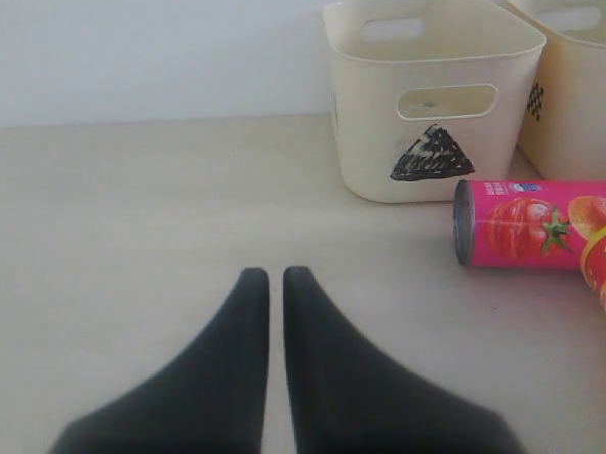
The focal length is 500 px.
In this image, the pink chip tube at pixel (529,223) sits on the gripper's right.
For the fingertips to be even with the pink chip tube at pixel (529,223), the arm must advance 0.226 metres.
